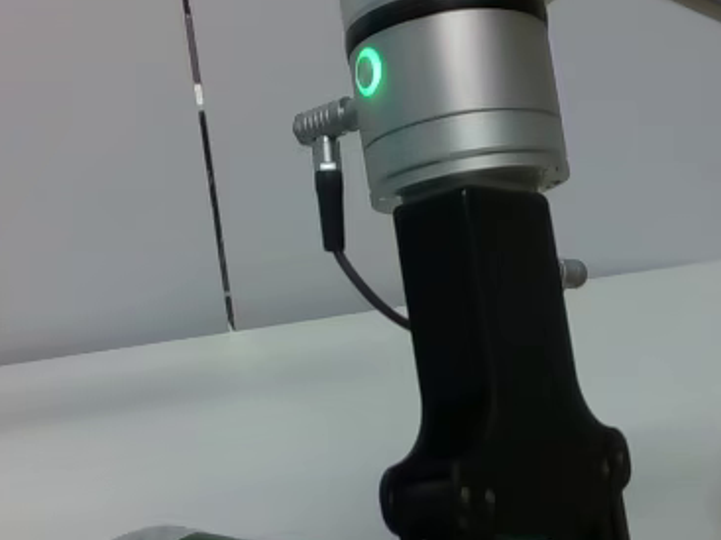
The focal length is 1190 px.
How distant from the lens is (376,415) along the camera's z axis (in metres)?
0.65

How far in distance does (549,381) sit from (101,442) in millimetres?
402

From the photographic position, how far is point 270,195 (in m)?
0.85

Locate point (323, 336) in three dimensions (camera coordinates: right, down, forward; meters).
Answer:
(-0.025, 0.045, 0.808)

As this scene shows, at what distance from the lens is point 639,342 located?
28.62 inches

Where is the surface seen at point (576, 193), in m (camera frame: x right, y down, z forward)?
(0.161, -0.058, 0.885)

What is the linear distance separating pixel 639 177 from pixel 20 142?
43.7 centimetres

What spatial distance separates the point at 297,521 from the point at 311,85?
0.40 m

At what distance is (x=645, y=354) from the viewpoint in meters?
0.70

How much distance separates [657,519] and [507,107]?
252 millimetres

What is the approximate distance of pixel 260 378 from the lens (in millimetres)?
729

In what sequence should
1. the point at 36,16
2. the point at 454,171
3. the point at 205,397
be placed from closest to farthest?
1. the point at 454,171
2. the point at 205,397
3. the point at 36,16

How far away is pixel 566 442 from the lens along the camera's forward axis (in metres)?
0.29

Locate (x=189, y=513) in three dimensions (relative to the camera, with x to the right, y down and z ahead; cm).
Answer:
(-7.7, 11.1, 54.4)

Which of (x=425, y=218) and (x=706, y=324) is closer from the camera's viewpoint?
(x=425, y=218)

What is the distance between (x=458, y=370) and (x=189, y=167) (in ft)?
1.87

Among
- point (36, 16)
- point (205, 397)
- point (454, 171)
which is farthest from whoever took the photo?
point (36, 16)

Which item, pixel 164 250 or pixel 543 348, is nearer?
pixel 543 348

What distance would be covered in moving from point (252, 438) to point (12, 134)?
1.006 ft

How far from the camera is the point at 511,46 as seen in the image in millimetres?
302

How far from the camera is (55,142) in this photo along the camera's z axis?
81.9cm

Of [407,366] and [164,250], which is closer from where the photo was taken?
[407,366]

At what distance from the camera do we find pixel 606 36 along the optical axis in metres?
0.86
